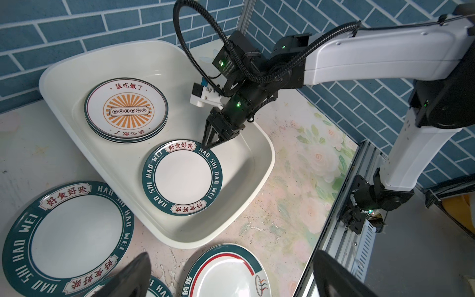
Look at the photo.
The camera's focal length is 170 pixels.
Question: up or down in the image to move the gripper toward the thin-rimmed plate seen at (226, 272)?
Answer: down

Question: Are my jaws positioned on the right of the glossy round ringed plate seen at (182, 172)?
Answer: Yes.

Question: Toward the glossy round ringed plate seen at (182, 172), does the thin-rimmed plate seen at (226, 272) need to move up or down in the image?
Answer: up

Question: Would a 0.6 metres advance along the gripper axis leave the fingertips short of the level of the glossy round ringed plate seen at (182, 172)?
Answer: No.

